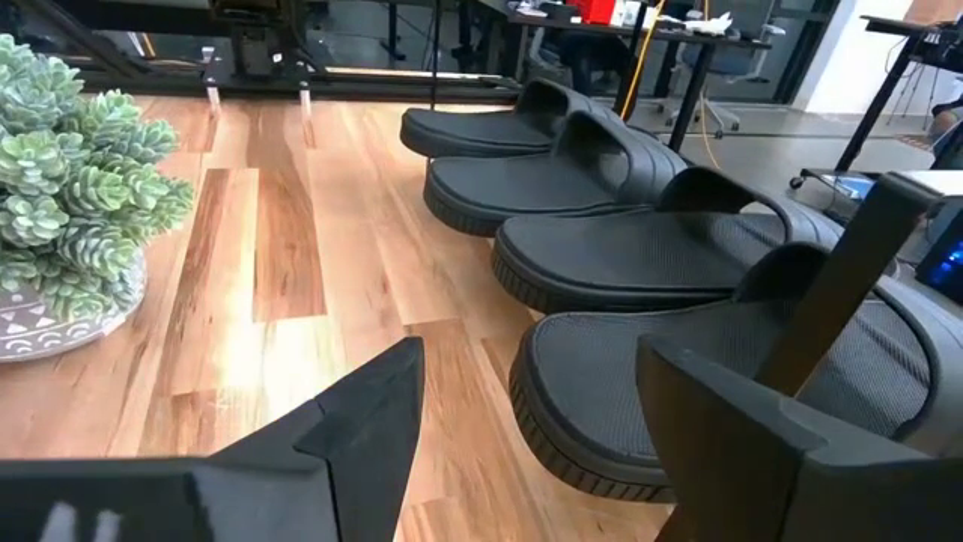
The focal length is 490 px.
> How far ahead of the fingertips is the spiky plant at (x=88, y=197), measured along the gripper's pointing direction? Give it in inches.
About 4.2 inches
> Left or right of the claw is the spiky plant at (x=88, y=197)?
Left
